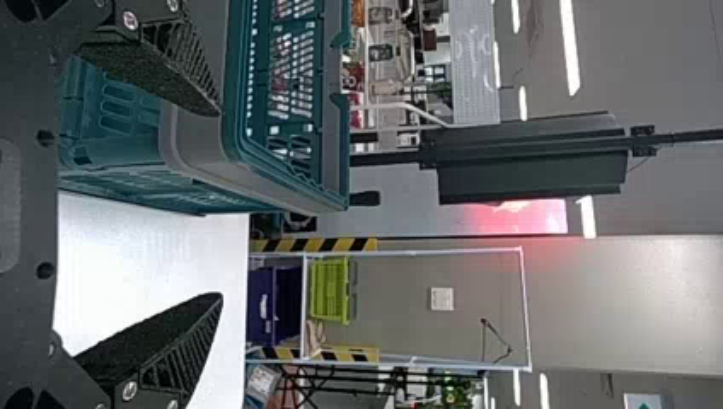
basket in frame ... Yes
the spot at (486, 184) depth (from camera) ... 1.51 m
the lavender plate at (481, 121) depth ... No lavender plate in this image
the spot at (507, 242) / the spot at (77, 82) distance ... 2.13 m
